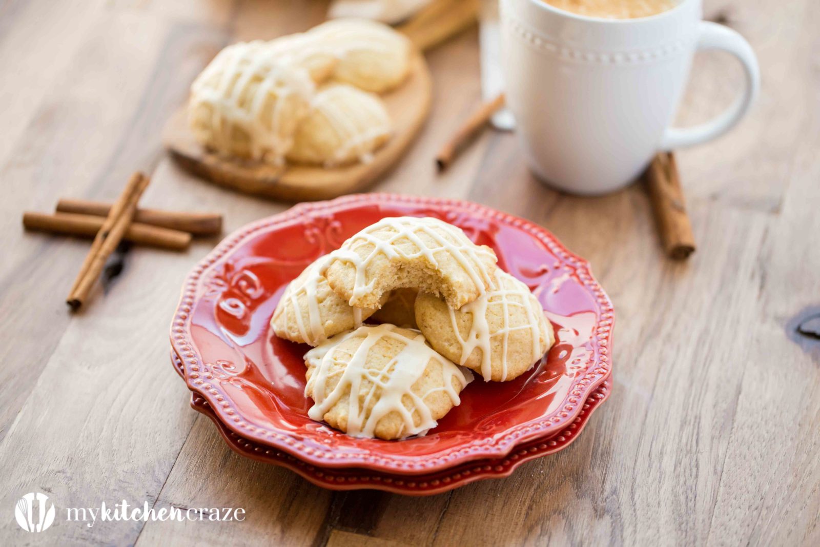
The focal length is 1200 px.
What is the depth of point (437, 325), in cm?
53.2
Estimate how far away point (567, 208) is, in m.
0.676
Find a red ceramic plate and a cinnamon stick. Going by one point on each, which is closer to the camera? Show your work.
Red ceramic plate: at (279, 367), depth: about 55.1 cm
Cinnamon stick: at (97, 223), depth: about 64.8 cm
Compare the depths: 55.1 < 64.8
Closer to the camera: red ceramic plate
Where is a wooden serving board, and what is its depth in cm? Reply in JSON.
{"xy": [307, 175], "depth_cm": 68.0}
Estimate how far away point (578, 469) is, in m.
0.537
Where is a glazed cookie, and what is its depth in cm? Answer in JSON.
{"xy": [411, 262], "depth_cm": 52.6}
